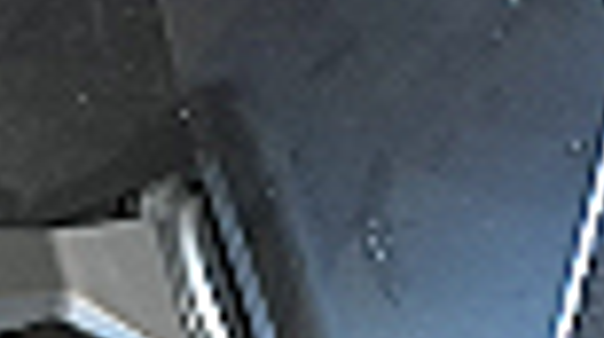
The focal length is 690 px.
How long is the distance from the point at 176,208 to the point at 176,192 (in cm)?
1.5

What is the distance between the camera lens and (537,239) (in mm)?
380

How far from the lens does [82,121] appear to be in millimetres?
461

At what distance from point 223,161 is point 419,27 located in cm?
13.3

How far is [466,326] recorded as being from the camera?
14.84 inches

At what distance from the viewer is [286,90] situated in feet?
1.38

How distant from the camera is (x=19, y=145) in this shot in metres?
0.47

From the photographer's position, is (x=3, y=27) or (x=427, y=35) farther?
(x=3, y=27)

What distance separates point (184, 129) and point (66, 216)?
0.10m

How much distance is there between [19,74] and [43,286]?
11.95 inches

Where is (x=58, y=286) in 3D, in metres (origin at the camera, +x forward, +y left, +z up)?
(0.234, 0.087, -0.042)

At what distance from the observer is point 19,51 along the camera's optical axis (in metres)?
0.49

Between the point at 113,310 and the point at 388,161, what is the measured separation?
0.19 metres

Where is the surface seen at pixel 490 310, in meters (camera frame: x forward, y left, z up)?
(0.377, -0.096, -0.074)

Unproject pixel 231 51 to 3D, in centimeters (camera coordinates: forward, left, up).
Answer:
(43.6, 4.5, 7.3)

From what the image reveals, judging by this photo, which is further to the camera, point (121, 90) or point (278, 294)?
point (121, 90)

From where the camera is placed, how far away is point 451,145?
39.7 cm

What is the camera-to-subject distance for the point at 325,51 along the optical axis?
1.386 feet

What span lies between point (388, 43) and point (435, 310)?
15.2 cm

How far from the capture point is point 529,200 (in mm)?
385
